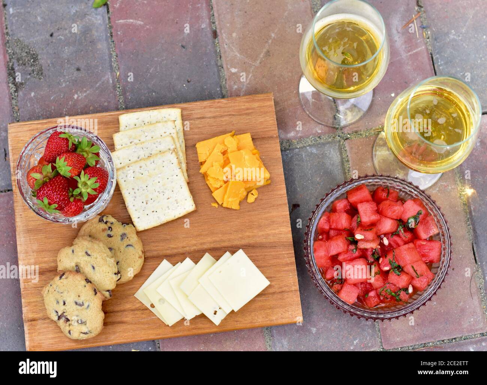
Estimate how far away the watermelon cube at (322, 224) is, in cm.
71.4
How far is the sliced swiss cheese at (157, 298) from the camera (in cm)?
71.6
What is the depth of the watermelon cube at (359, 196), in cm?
70.9
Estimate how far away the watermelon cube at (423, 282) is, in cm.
69.4
